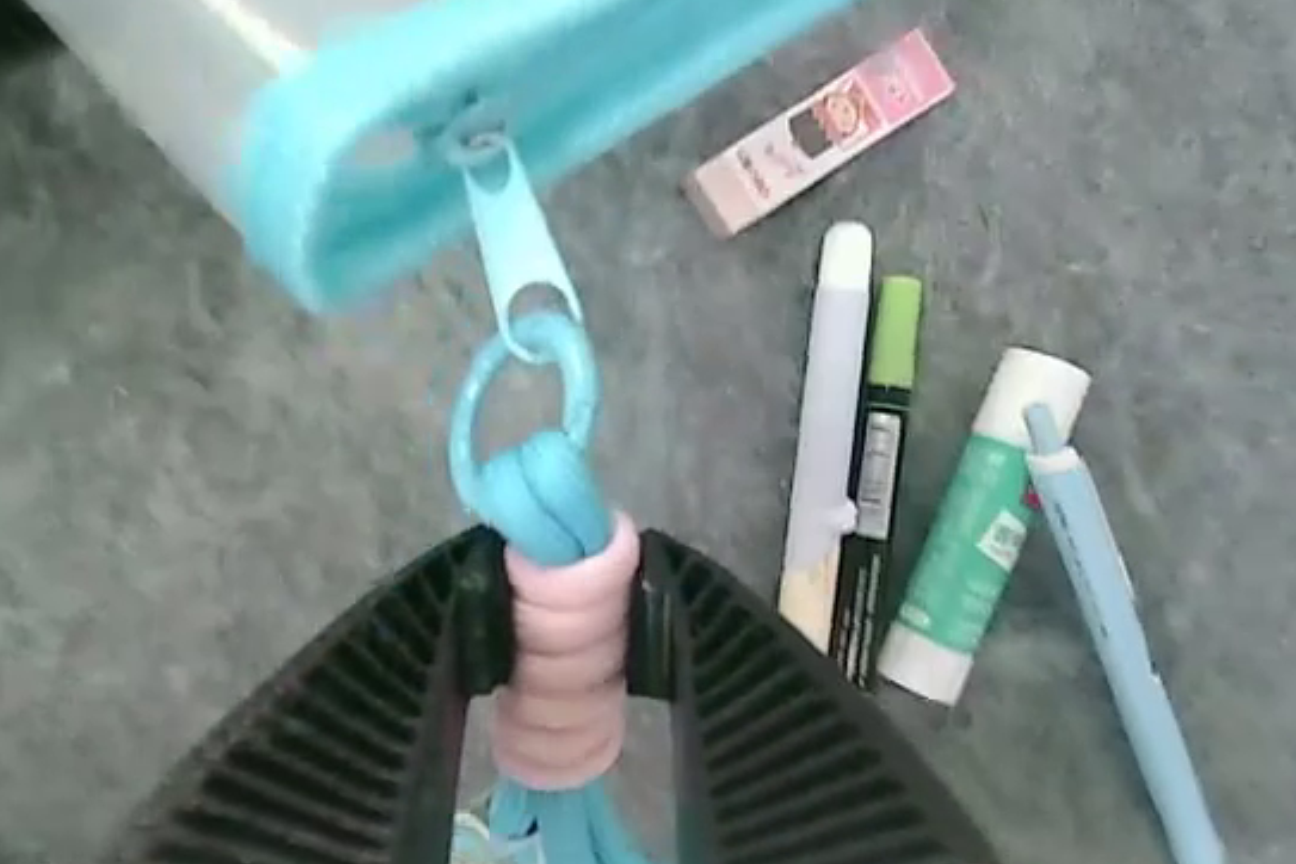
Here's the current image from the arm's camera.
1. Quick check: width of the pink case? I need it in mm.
16
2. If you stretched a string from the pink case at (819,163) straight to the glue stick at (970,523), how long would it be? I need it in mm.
87
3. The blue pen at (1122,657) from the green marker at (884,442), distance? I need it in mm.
74
